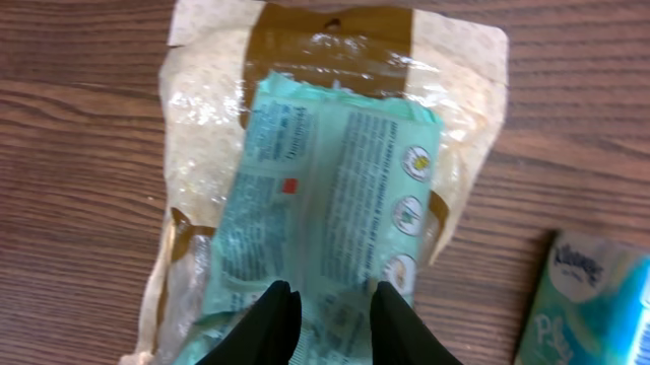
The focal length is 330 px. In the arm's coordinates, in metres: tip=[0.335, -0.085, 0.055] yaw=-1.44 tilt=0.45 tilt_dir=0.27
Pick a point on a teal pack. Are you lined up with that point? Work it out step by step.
Teal pack: pixel (587, 327)
Spot straight below the gripper: (332, 252)
Error right in the picture ≈ 0.091 m
Error up in the picture ≈ -0.016 m
Picture right, in the arm's axes = (cos(yaw), sin(yaw)) = (cos(-1.44), sin(-1.44)) = (0.130, -0.991)
Picture up, in the arm's axes = (-sin(yaw), cos(yaw)) = (0.991, 0.130)
Move = error right × picture right + error up × picture up = 0.091 × (0.130, -0.991) + (-0.016) × (0.991, 0.130) = (-0.004, -0.092) m
Goal = tip + move = (0.335, -0.085) + (-0.004, -0.092) = (0.331, -0.177) m
Distance to move = √((-0.004)² + (-0.092)²) = 0.092 m
Lined up (within 0.02 m)? 0.092 ≥ 0.02, so no
